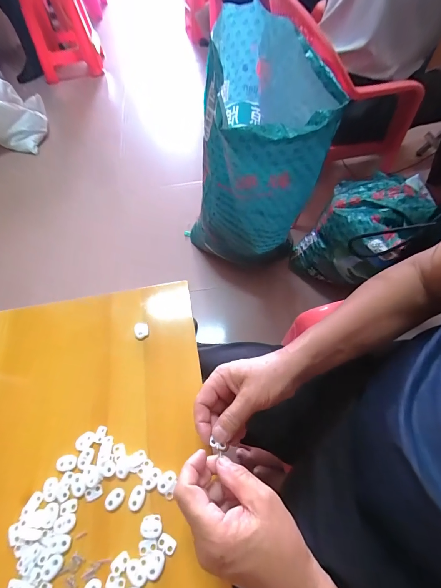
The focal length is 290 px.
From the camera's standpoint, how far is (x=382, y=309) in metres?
0.354

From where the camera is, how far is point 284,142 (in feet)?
1.832

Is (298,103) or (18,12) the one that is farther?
(18,12)

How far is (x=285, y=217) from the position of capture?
29.04 inches

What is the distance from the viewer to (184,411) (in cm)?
38.3

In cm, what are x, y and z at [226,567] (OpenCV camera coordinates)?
(0.5, 21.2, 21.9)

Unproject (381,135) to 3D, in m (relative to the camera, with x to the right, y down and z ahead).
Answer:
(0.479, -0.470, 0.878)

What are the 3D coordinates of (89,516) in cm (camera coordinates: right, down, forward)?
(-14.3, 24.2, 30.3)

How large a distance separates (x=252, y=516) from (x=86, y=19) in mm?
2341

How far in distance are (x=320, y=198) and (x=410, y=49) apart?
745 millimetres

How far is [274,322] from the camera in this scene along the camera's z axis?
1023 mm

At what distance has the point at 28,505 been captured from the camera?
30.7cm

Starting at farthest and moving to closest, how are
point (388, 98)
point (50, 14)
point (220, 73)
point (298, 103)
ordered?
point (50, 14), point (388, 98), point (298, 103), point (220, 73)

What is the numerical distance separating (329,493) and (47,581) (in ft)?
1.090

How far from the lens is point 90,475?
318mm

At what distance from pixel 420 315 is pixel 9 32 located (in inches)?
110.38

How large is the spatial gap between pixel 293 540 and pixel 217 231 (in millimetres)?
785

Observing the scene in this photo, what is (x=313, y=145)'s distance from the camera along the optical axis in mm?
577

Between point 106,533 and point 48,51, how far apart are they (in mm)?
2692

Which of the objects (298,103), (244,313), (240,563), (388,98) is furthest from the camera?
(244,313)

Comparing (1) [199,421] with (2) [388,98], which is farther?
(2) [388,98]

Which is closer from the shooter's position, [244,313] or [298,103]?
[298,103]

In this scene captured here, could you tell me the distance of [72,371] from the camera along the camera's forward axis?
452 millimetres
